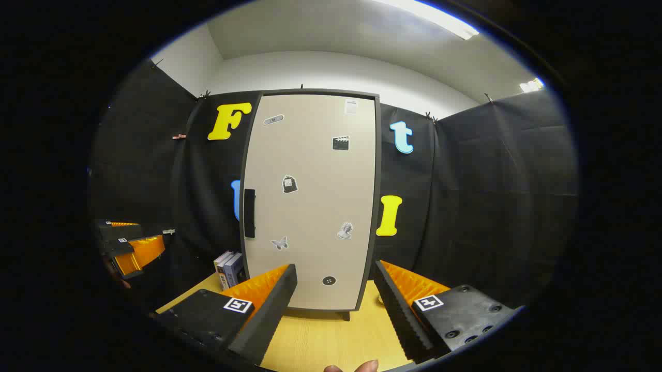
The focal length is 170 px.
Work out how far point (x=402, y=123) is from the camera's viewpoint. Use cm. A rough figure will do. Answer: 111
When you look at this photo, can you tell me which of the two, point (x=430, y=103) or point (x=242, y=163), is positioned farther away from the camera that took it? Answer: point (x=430, y=103)
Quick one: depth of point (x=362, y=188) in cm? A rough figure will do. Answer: 44
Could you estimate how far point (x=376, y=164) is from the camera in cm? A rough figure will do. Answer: 44
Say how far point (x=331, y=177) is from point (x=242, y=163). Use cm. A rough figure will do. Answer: 26
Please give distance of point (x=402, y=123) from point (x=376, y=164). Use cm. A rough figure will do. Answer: 94
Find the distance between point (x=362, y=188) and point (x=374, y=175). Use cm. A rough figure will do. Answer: 5
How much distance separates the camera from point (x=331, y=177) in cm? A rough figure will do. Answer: 43
